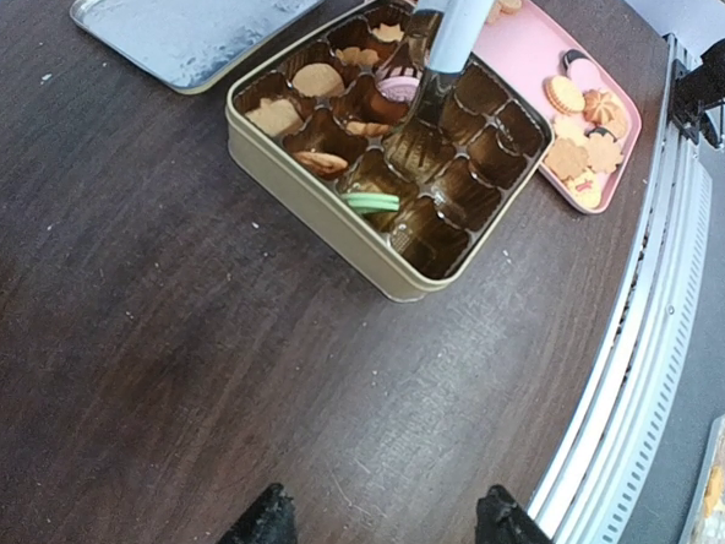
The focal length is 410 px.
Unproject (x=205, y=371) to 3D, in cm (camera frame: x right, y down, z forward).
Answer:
(-9.9, 6.1, 24.1)

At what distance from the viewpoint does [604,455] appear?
11.69 inches

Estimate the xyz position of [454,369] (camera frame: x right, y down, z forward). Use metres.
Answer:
(0.066, 0.069, 0.282)

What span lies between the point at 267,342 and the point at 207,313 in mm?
43

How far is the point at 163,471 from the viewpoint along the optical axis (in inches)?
8.59

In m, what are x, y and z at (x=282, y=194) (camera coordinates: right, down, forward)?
(-0.053, -0.051, 0.266)

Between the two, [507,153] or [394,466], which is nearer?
[394,466]

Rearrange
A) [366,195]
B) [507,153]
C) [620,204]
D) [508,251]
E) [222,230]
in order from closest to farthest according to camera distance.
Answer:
[366,195] < [222,230] < [507,153] < [508,251] < [620,204]

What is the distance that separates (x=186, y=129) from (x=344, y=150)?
0.400 feet

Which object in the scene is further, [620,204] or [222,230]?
[620,204]

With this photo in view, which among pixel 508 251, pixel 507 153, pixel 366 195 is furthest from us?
pixel 508 251

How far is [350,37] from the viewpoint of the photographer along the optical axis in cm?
27.5

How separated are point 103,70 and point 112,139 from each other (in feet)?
0.241

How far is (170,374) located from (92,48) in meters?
0.282

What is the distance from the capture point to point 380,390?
10.48 inches

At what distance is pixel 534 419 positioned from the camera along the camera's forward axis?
289mm

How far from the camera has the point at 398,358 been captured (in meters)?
0.274

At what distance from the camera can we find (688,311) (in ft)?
1.204

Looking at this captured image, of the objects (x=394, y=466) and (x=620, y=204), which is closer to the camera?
(x=394, y=466)

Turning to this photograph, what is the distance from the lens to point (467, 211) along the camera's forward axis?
278mm

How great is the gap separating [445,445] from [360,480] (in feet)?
0.212

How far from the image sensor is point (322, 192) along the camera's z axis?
0.751 ft

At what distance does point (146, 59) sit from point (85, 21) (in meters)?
0.093
